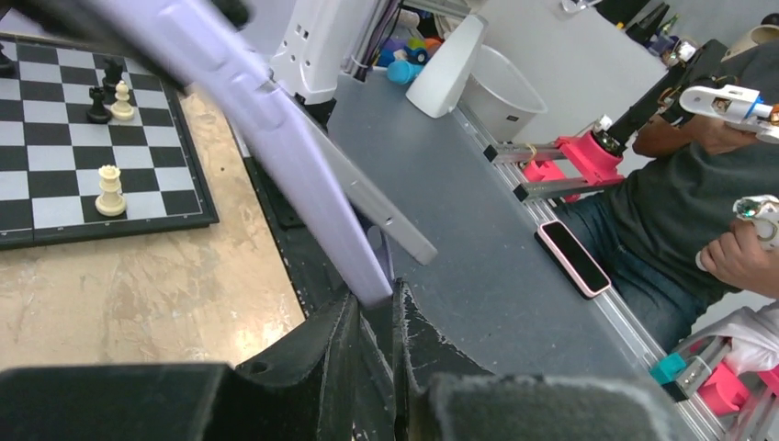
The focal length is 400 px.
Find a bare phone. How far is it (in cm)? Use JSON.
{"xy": [582, 270], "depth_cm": 70.4}
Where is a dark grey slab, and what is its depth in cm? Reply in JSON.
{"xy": [499, 299], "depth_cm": 59.4}
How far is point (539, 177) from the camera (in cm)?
88.5
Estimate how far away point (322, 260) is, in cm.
49.6
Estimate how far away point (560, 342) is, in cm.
59.7
